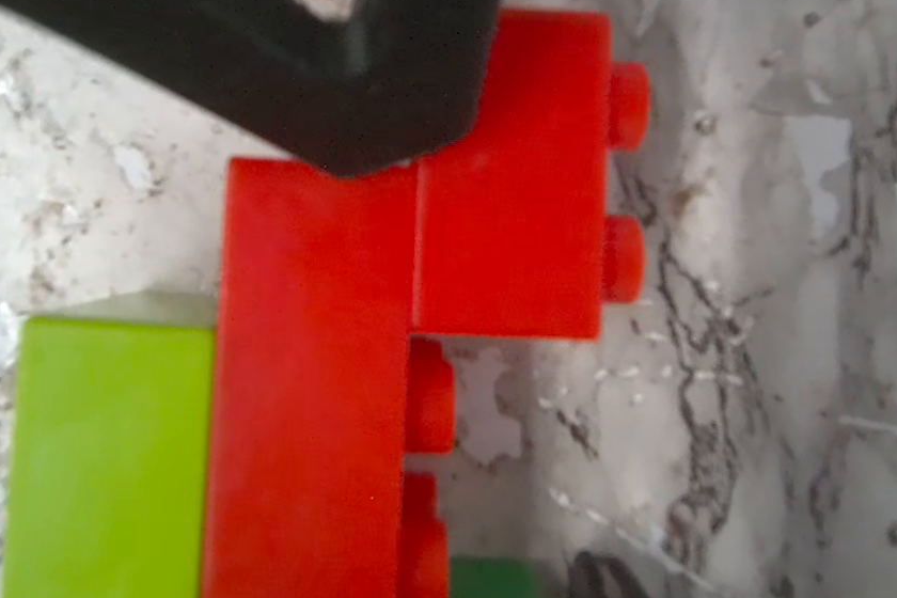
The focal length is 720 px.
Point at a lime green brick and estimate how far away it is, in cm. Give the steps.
Pixel: (136, 577)
Edge pixels: (10, 474), (204, 487)
Span in the image = √((204 − 10)² + (487 − 474)²) = 194 px
Actual span ≈ 1.9 cm
Distance from the camera = focal length × actual span ÷ span in the image = 720 × 1.9 ÷ 194 = 7.1 cm
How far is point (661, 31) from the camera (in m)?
0.105
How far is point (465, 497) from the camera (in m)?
0.101
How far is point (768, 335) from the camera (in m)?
0.103
